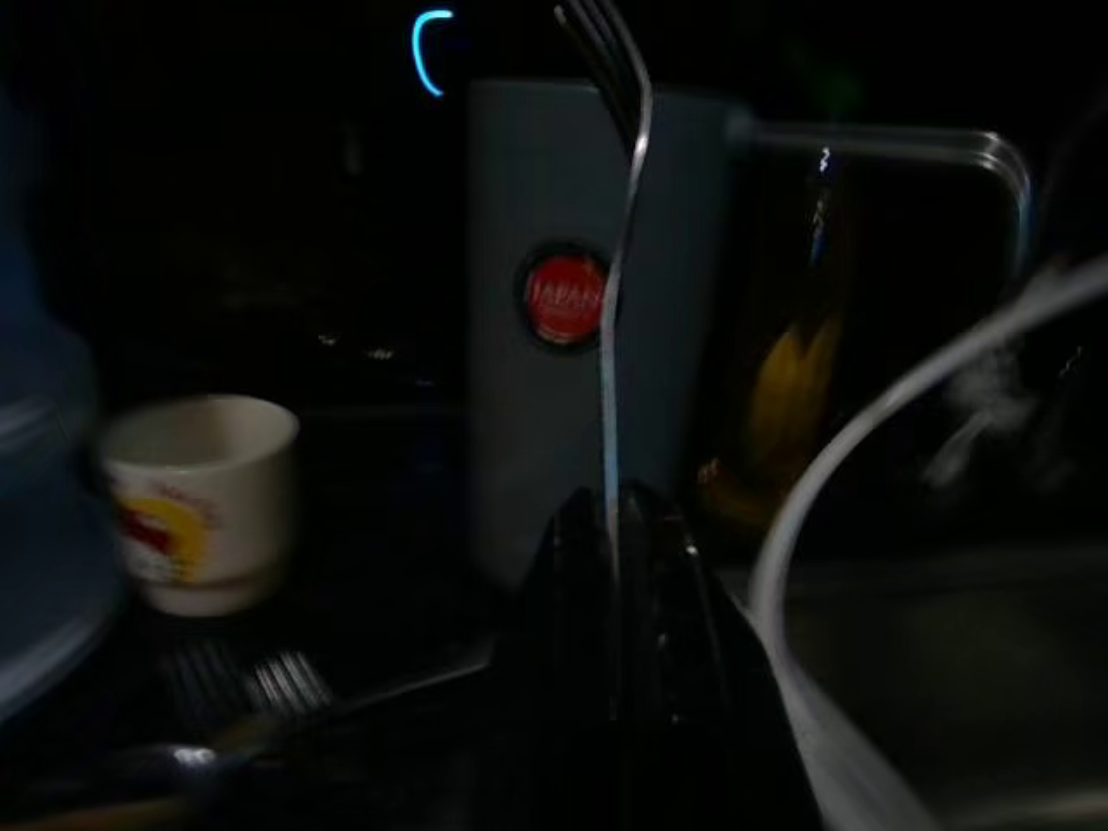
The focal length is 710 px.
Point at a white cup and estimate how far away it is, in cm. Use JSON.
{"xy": [220, 553], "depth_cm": 30.1}
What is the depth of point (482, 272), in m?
0.296
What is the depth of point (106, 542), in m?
0.302
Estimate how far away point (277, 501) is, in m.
0.318
